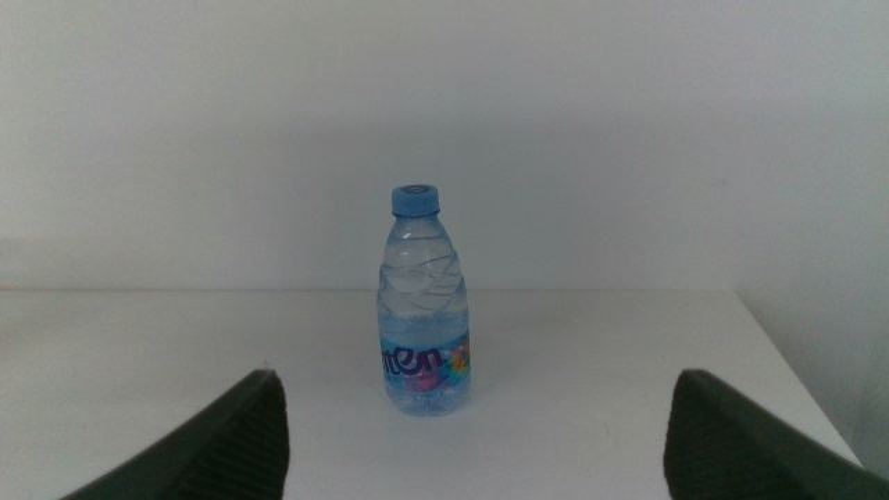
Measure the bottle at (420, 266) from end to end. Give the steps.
Real size ≈ 16.4 cm
Opposite edges: (416, 185), (428, 413)
Size in the image = √((428 − 416)² + (413 − 185)²) = 228 px
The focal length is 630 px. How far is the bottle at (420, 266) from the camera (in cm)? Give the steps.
Distance from the camera = focal length × real size ÷ size in the image = 630 × 16.4 ÷ 228 = 45.3 cm
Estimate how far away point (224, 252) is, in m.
0.675
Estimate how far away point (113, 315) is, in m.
0.640
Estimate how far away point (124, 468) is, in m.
0.082
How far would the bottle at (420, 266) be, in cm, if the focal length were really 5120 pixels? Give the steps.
Distance from the camera = focal length × real size ÷ size in the image = 5120 × 16.4 ÷ 228 = 368.3 cm
